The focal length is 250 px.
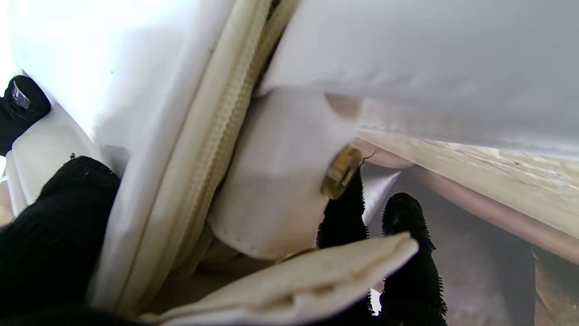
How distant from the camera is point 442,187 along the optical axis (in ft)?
1.337

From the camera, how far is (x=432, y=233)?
15.74 inches

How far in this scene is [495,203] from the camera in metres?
0.376

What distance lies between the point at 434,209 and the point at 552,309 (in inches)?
7.49

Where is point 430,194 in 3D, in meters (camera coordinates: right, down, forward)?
(0.247, 0.039, 0.413)

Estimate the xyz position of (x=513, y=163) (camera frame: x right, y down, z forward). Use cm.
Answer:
(16.8, -0.6, 17.8)

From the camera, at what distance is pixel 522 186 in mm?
225

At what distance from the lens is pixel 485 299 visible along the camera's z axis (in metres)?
0.356

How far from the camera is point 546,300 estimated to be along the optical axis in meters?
0.332

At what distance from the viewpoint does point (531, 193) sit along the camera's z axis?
0.232 m

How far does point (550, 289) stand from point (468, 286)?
0.098 metres

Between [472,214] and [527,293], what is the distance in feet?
0.403

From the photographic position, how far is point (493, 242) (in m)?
0.369

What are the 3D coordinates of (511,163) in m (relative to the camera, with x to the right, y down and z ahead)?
(0.168, -0.006, 0.179)

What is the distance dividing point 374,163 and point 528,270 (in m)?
0.265

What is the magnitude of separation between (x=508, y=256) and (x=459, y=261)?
6.4cm

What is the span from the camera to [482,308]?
13.99 inches

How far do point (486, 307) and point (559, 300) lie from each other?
0.291 feet
